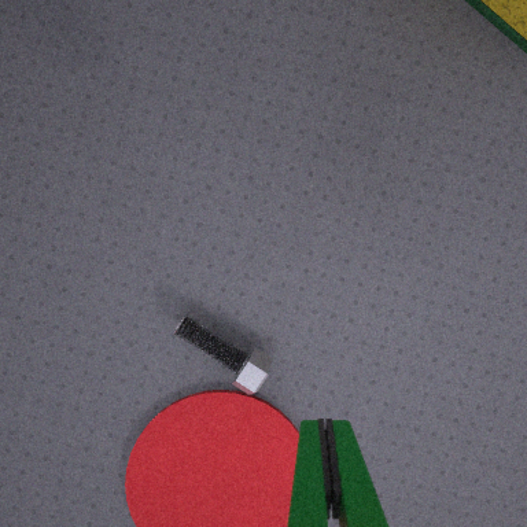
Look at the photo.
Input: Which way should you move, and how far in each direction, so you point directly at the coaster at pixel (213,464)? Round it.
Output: Left by 2 in / down by 4 in.
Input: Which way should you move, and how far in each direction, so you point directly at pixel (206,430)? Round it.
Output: Left by 2 in / down by 3 in.
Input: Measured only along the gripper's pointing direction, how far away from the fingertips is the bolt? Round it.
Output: Approximately 3 in.
